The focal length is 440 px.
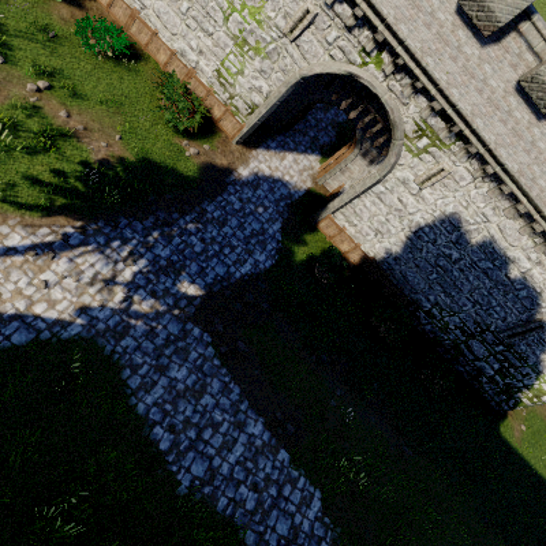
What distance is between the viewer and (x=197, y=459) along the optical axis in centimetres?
1277

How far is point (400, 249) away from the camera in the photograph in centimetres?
1884

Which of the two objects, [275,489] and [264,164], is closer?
[275,489]

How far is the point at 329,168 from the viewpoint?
20671 millimetres

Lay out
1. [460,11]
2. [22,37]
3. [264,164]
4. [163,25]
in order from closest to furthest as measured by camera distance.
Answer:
[460,11]
[22,37]
[163,25]
[264,164]

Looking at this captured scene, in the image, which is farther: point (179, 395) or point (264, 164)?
point (264, 164)

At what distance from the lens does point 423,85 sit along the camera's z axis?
45.1 ft

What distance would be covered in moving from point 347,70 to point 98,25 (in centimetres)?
988

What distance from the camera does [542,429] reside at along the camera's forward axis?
25.1 meters

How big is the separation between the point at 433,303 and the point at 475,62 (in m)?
11.3

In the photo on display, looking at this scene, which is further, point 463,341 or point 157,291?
point 463,341

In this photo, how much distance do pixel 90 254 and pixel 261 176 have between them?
8.12 meters

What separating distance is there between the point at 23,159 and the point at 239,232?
7293 mm

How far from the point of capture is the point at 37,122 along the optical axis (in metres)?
14.0

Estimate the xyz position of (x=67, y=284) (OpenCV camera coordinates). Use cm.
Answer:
(-556, 19, 1294)

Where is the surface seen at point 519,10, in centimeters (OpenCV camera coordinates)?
(671, -715, 1036)

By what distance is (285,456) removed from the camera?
45.6 ft

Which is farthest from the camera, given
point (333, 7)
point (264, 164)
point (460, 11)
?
point (264, 164)

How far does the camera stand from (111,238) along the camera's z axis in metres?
14.1

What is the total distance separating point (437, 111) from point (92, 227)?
39.1 feet

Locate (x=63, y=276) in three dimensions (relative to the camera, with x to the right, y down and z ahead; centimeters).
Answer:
(-565, -3, 1288)

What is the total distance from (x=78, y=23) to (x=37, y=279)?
971 cm

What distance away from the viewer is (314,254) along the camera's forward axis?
19.2m
